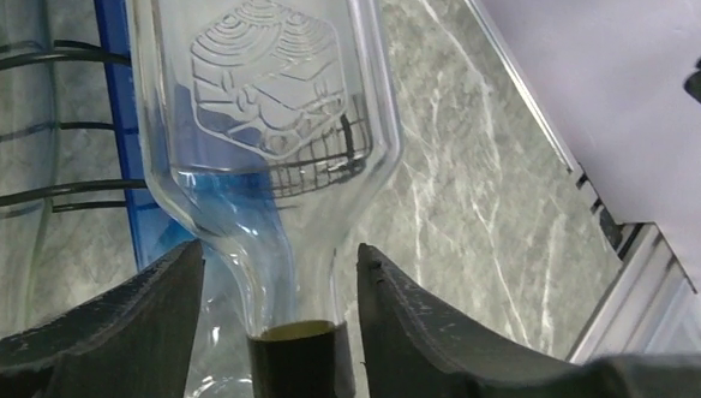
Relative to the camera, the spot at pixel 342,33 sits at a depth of 12.9 cm.
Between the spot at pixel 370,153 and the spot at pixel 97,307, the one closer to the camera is the spot at pixel 97,307.
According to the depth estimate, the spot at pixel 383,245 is 35.4 cm from the camera.
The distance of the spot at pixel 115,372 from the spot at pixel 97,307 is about 2.0 cm.
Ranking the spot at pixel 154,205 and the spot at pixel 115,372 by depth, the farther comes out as the spot at pixel 154,205.
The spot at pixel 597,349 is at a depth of 46.3 cm.
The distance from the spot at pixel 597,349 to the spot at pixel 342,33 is 42.9 cm.
